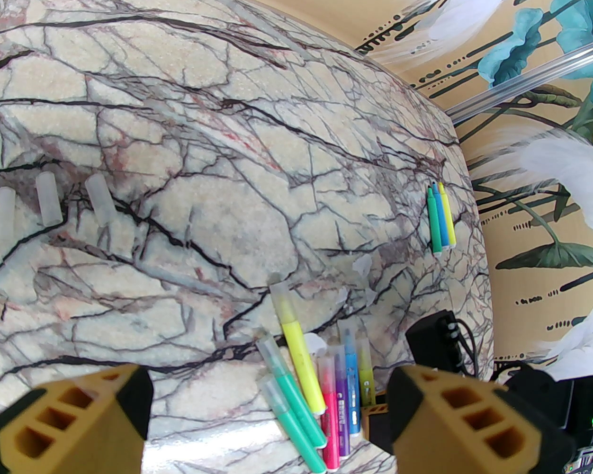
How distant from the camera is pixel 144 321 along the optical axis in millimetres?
197

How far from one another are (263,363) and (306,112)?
274 mm

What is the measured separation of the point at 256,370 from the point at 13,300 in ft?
0.65

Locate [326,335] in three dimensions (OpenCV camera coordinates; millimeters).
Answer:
(30, 95, 297)

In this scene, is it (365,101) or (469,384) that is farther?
(365,101)

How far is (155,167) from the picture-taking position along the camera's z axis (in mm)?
226

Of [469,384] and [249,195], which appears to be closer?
[469,384]

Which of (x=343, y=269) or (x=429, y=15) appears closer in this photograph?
(x=343, y=269)

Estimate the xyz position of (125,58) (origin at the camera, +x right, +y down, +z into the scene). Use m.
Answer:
(-0.153, -0.165, 0.221)

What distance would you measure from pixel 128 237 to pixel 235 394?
5.78 inches

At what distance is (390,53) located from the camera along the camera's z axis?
1.759ft

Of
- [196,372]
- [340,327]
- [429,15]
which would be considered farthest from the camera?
[429,15]

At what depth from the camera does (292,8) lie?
1.330 feet

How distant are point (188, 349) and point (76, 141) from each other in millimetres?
180

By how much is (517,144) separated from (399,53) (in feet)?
1.35

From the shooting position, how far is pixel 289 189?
307 millimetres

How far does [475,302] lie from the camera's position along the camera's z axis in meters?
0.57

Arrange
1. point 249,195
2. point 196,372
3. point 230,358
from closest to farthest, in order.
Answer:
1. point 196,372
2. point 230,358
3. point 249,195

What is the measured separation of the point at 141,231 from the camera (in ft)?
0.69

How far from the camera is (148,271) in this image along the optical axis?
0.21 meters

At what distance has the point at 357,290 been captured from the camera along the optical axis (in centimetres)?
33.8

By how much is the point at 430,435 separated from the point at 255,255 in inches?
8.57

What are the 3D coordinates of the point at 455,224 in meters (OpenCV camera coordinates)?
(0.315, -0.022, 0.564)
